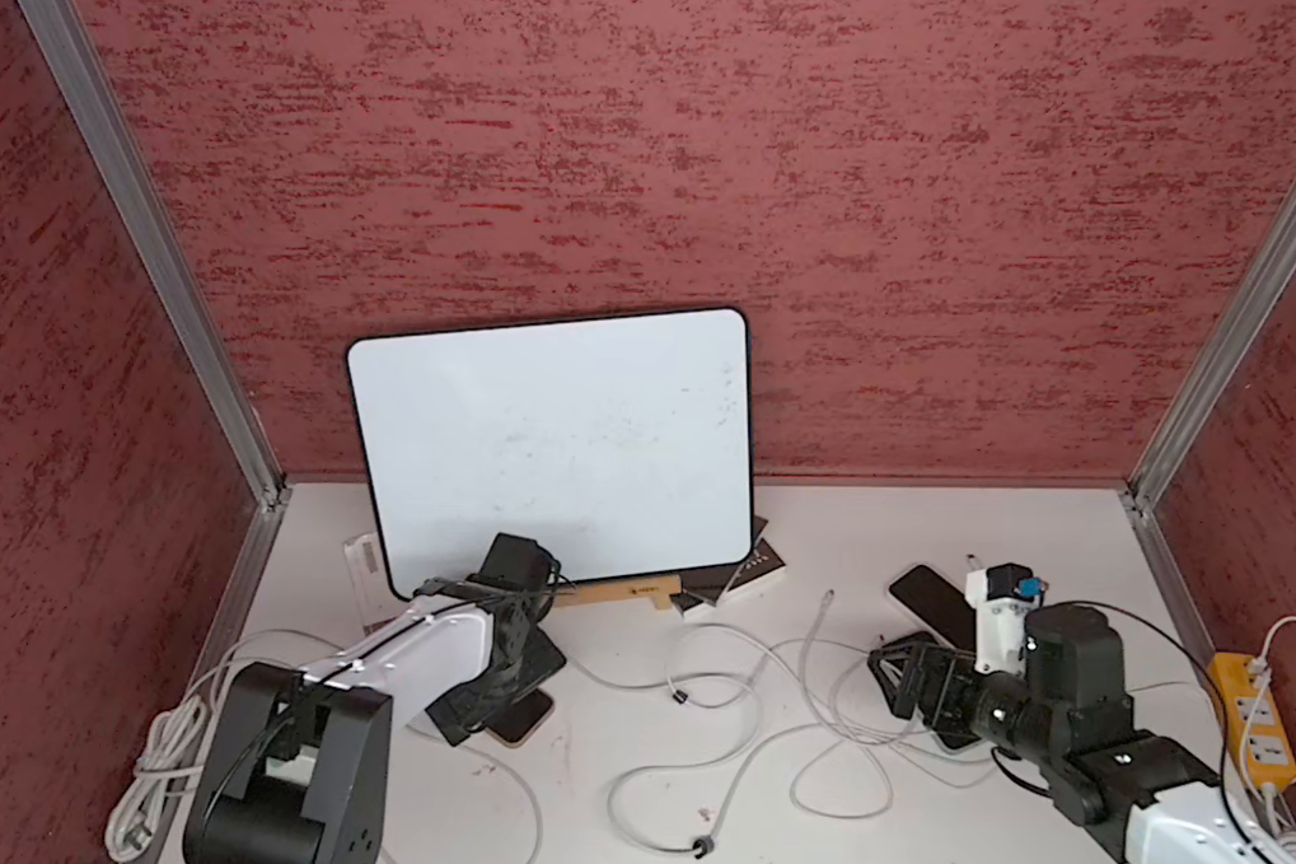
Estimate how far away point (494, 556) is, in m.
0.815
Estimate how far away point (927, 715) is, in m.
0.749
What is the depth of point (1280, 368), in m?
1.019
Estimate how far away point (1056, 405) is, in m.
1.171
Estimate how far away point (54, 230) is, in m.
0.839
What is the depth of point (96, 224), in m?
0.905
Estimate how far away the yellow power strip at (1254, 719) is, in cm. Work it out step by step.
Edge pixels: (1228, 651), (1279, 787)
Real size ~ 15.8 cm
Size in the image = sqrt((1279 - 1228)**2 + (787 - 651)**2) = 145 px
Focal length ~ 920 px
Distance = focal length * real size / size in the image = 920 * 15.8 / 145 = 100.2 cm
